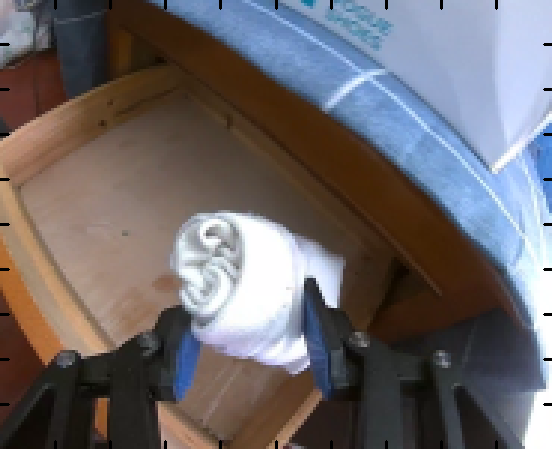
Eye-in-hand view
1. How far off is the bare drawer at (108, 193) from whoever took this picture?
26.6 cm
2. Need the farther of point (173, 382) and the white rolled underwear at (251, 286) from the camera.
The white rolled underwear at (251, 286)
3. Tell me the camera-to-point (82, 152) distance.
27.3 cm
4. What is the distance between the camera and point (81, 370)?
5.9 cm
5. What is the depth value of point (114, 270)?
23.5 cm
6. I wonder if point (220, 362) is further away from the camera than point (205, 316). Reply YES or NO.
YES
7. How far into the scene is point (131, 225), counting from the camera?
26.1 cm
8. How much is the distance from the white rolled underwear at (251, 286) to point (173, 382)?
3.9 cm
